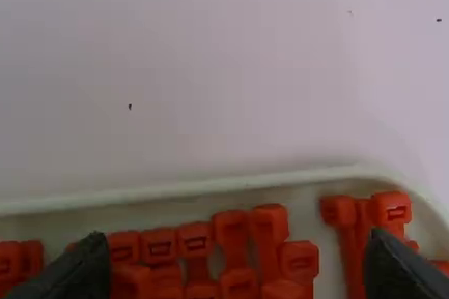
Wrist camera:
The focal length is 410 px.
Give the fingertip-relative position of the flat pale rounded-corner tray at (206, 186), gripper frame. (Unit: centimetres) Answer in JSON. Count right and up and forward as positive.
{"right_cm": -0.8, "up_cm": 0.7, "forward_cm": 1.6}
